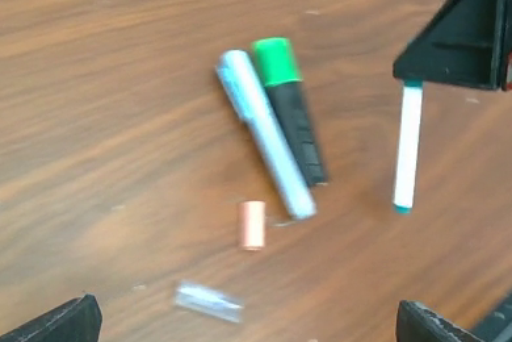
Suppose a toy car drives from the white pen at column 412, row 91 straight to the photo's left side. Does it have to cross the middle of the photo?
Options: yes | no
yes
Sliding the blue pen at column 234, row 69 straight sideways in the image until it meets the white pen at column 412, row 91, which direction would it travel: right or left?
Options: right | left
right
